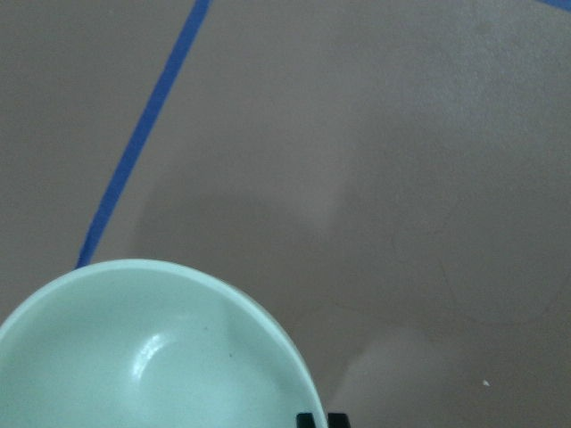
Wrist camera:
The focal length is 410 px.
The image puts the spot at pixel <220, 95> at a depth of 9 in.
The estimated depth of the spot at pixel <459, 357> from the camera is 8 in.
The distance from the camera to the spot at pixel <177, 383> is 8 in.
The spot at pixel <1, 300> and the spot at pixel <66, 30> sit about 7 in from each other.
